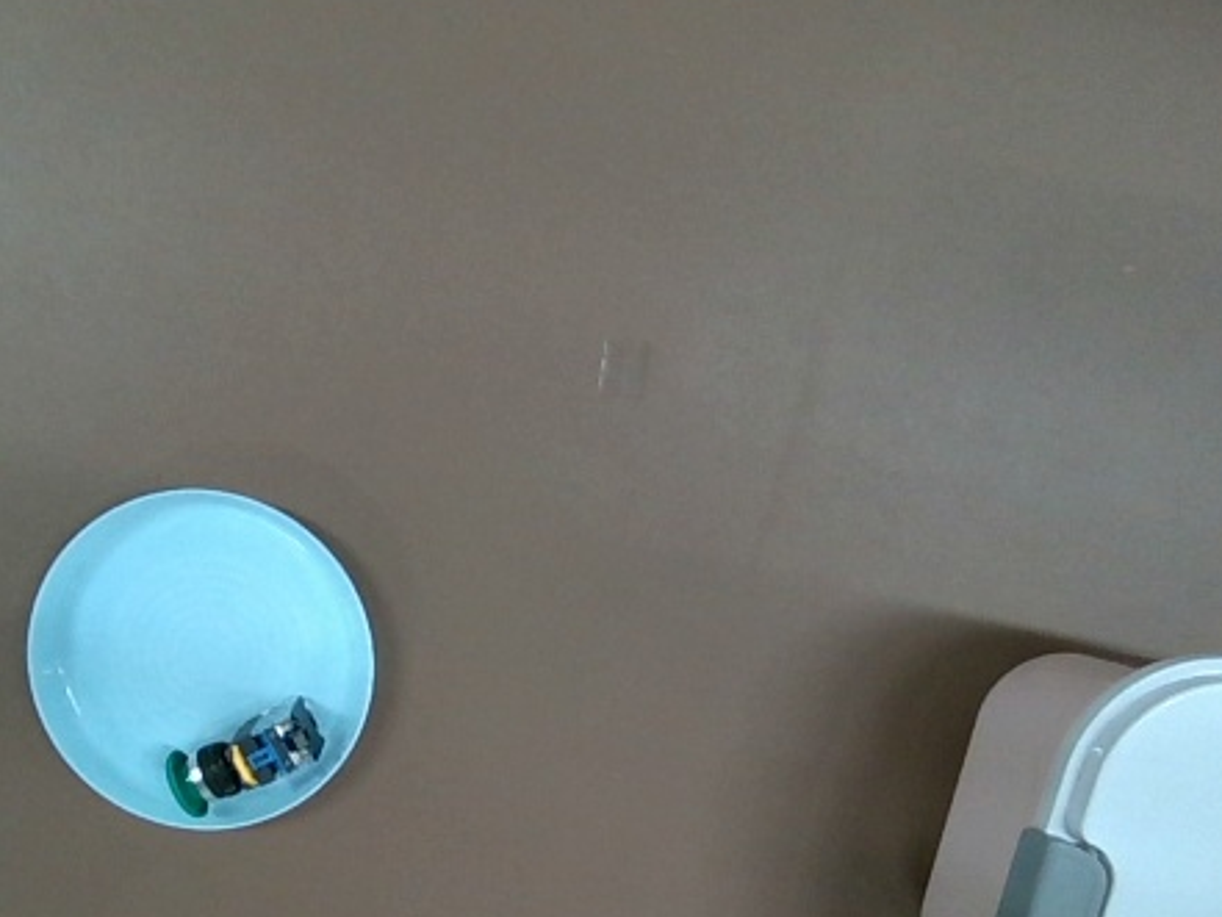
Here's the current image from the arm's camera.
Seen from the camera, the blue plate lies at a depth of 58.5 centimeters.
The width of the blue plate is 18.6 centimeters.
